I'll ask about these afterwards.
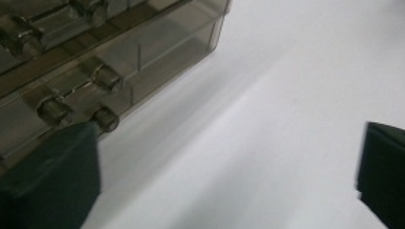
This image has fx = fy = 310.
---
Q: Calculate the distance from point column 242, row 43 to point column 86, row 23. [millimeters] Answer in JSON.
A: {"estimate_mm": 159}
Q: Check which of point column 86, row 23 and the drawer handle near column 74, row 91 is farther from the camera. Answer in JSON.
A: {"estimate": "drawer handle near column 74, row 91"}
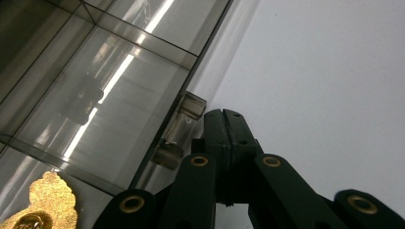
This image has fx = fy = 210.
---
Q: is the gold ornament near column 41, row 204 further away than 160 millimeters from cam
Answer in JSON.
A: {"estimate": false}
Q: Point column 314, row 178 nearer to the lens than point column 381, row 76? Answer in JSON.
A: {"estimate": true}
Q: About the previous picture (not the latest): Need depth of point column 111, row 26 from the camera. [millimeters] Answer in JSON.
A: {"estimate_mm": 130}
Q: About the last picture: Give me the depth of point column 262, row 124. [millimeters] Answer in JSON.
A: {"estimate_mm": 121}
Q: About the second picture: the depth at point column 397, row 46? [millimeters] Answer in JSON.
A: {"estimate_mm": 143}
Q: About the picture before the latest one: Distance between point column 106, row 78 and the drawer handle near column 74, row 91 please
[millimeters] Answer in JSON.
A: {"estimate_mm": 14}
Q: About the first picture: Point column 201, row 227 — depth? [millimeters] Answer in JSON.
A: {"estimate_mm": 158}
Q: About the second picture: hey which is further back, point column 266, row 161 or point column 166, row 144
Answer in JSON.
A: {"estimate": "point column 166, row 144"}
